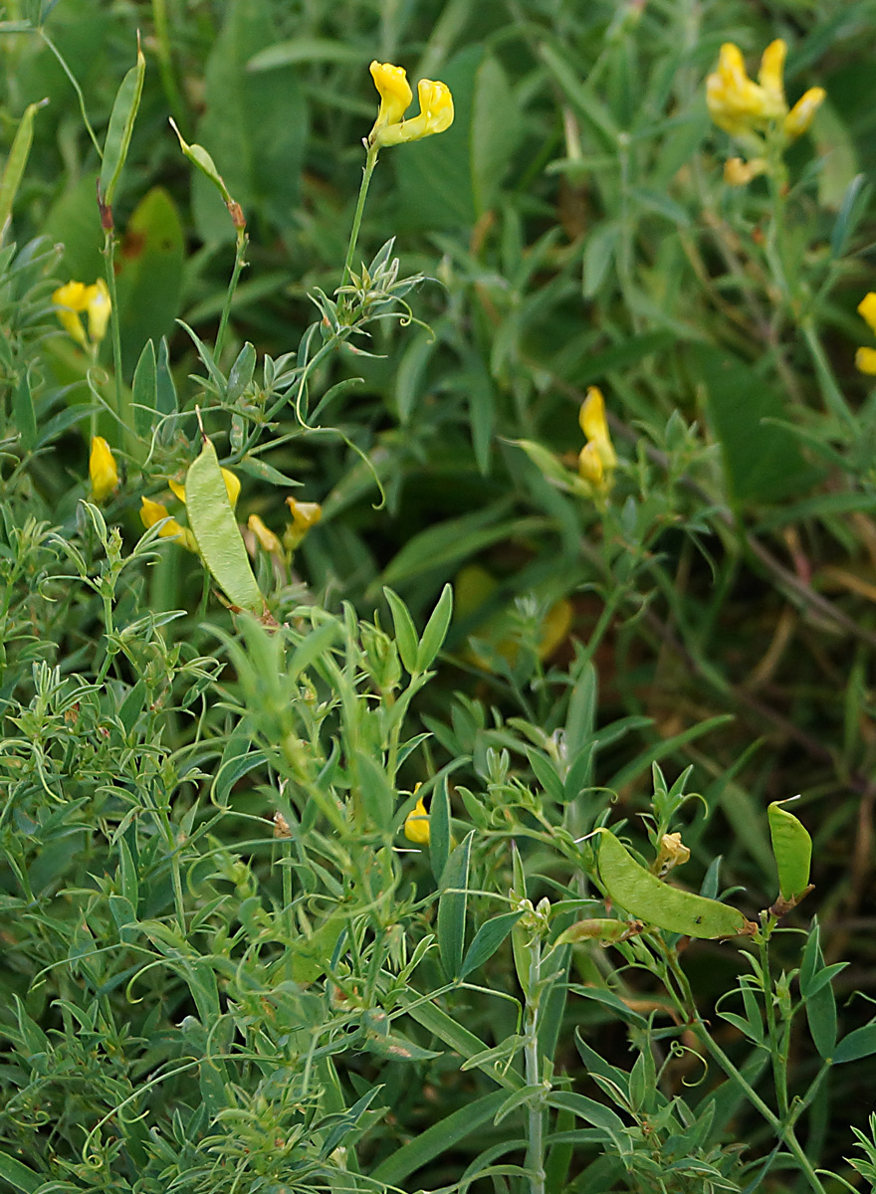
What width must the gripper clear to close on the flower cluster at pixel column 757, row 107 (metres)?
0.024 meters

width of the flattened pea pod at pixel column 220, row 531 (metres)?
0.007 meters

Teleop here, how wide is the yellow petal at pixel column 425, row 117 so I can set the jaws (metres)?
0.009 meters

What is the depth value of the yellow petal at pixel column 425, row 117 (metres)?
0.303 meters

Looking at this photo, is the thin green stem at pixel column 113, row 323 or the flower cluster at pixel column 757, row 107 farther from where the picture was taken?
the flower cluster

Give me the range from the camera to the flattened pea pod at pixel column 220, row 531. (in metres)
0.281 meters

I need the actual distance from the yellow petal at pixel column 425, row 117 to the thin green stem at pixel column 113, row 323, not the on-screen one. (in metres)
0.065 meters

